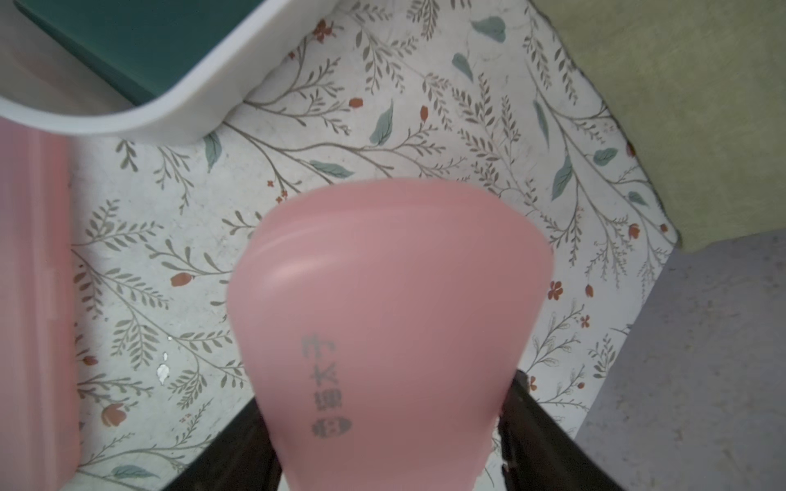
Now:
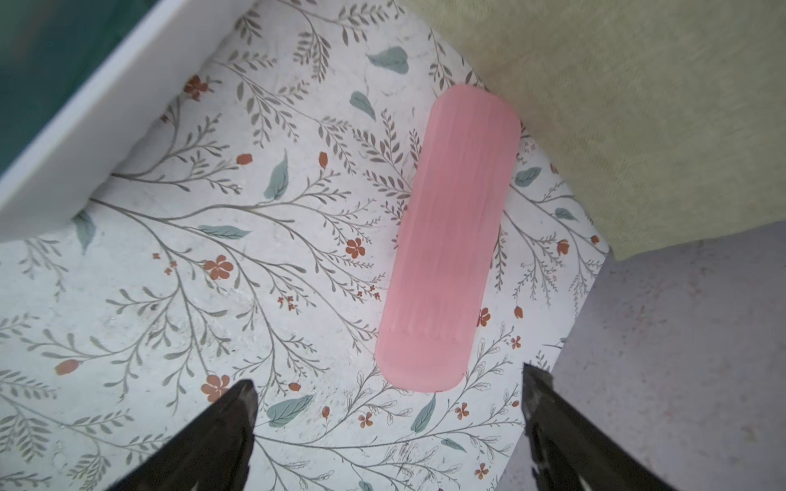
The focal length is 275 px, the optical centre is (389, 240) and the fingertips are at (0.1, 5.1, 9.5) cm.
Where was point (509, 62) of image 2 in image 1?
[614, 31]
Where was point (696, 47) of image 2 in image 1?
out of view
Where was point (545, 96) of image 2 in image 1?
[650, 65]
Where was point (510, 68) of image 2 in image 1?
[613, 38]
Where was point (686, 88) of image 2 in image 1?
out of view
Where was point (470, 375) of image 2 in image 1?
[540, 348]
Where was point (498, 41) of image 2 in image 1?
[610, 8]
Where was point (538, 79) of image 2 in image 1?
[643, 48]
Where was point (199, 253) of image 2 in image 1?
[308, 186]
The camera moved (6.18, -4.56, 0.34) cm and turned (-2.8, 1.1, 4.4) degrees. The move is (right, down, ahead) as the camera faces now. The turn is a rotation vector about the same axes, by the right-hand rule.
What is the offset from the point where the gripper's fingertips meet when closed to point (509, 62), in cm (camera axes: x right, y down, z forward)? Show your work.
Match in image 1: (614, 31)
Lens distortion: small
With the camera's turn undone = (614, 31) rotated by (2.8, -1.1, -4.4) degrees = (597, -5)
Disparity in x = 597 - 509 = 88 px
Pixels from centre = 597 - 389 = 208 px
Depth = (focal length * move right - pixels from centre * move ahead) / disparity = (275 * 6.18 - 208 * 0.34) / 88 = (1699.5 - 70.72) / 88 = 1628.78 / 88 = 18.5 cm
Right of the camera ~ 8.0 cm
Down from the camera ~ -11.2 cm
Offset = (right, down, depth) - fingertips = (8.0, -11.2, 18.5) - (0.1, 5.1, 9.5) = (7.9, -16.3, 9.0) cm
Would the fingertips close on that exact spot? no
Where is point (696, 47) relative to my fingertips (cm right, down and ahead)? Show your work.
Match in image 1: out of view, so can't triangulate
Estimated depth ~ 12.9 cm
Right of the camera ~ 14.5 cm
Down from the camera ~ -8.5 cm
Offset = (right, down, depth) - fingertips = (14.5, -8.5, 12.9) - (0.1, 5.1, 9.5) = (14.4, -13.6, 3.4) cm
Would the fingertips close on that exact spot? no
